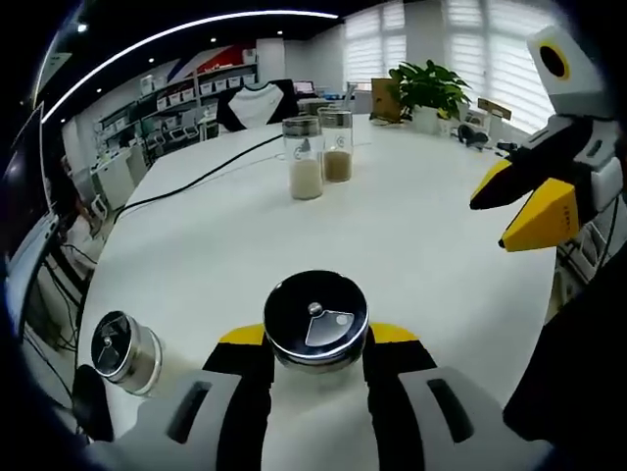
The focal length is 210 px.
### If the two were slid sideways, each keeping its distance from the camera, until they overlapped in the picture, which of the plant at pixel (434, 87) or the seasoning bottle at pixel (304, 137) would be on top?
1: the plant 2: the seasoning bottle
2

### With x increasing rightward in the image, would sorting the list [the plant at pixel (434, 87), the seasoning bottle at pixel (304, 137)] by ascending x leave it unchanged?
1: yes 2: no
2

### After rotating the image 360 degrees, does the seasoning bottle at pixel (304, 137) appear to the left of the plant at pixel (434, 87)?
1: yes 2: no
1

